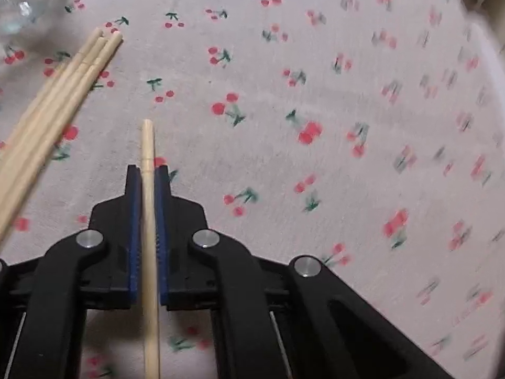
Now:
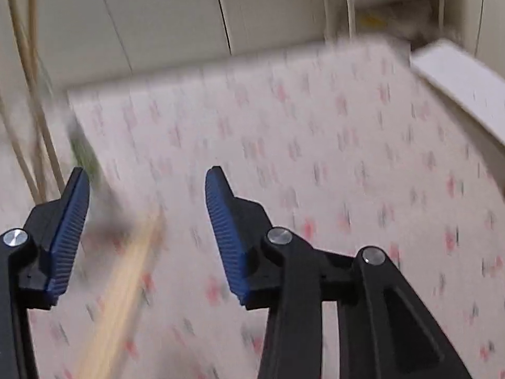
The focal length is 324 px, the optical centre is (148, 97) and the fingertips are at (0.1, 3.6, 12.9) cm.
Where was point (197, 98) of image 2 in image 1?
out of view
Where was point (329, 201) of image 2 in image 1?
[344, 105]
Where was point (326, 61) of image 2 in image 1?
out of view
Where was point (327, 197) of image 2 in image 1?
[343, 100]
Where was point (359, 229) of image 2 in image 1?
[371, 159]
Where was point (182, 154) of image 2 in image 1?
out of view
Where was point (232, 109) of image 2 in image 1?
out of view
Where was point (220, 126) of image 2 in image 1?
out of view
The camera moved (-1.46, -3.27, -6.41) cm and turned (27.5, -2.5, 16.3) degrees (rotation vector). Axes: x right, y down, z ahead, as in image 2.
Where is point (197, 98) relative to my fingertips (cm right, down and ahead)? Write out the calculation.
In image 1: out of view, so can't triangulate
Estimated depth ≈ 33.3 cm
Right of the camera = (x - centre x) * depth / focal length = (197 - 148) * 33.3 / 324 = 5.0 cm
Down from the camera = (y - centre y) * depth / focal length = (98 - 97) * 33.3 / 324 = 0.1 cm
Offset = (right, down, depth) - fingertips = (5.0, 0.1, 33.3) - (0.1, 3.6, 12.9) = (4.9, -3.5, 20.4) cm
Is that point where the fingertips would close? no
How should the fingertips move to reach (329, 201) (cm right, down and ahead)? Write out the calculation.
In image 1: (344, 105)
Lens distortion: too large to triangulate
Estimated depth ≈ 18.9 cm
Right of the camera ≈ 12.4 cm
Down from the camera ≈ 7.1 cm
Offset = (right, down, depth) - fingertips = (12.4, 7.1, 18.9) - (0.1, 3.6, 12.9) = (12.3, 3.5, 6.0) cm
Is that point where the fingertips would close? no
